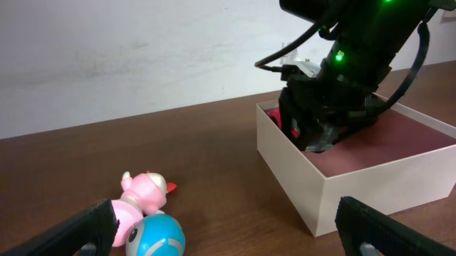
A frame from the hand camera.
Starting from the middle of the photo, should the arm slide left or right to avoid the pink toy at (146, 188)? right
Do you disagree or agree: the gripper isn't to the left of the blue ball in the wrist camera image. agree
